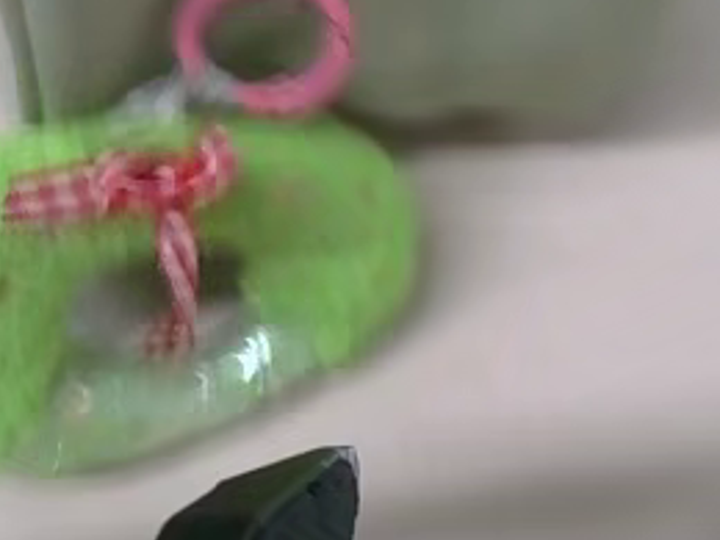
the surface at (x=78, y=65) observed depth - 6.5 inches.
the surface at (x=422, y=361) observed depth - 7.1 inches.
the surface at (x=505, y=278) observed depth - 7.4 inches.
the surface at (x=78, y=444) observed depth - 6.6 inches.
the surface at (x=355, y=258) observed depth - 6.9 inches.
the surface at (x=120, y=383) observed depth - 6.6 inches.
